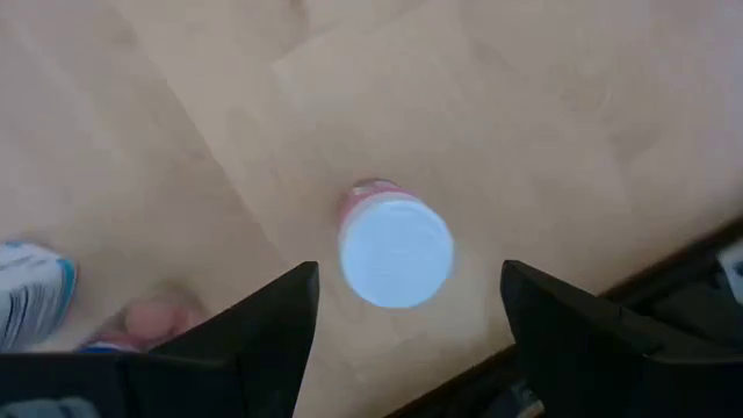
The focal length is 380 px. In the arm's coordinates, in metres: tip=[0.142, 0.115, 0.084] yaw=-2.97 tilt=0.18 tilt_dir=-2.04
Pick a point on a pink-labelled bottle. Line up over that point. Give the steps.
Pink-labelled bottle: pixel (394, 246)
Spot straight below the gripper: (397, 252)
Gap right in the picture ≈ -0.001 m
Gap up in the picture ≈ 0.002 m
Picture right, in the arm's axes = (cos(yaw), sin(yaw)) = (cos(-2.97), sin(-2.97)) = (-0.985, -0.171)
Picture up, in the arm's axes = (-sin(yaw), cos(yaw)) = (0.171, -0.985)
Move = gap right * picture right + gap up * picture up = -0.001 * (-0.985, -0.171) + 0.002 * (0.171, -0.985) = (0.001, -0.002) m
Target = tip + move = (0.142, 0.115) + (0.001, -0.002) = (0.143, 0.113) m
Distance to move = sqrt(0.001^2 + (-0.002)^2) = 0.002 m
Lined up before moving (within 0.02 m)? 0.002 < 0.02, so yes
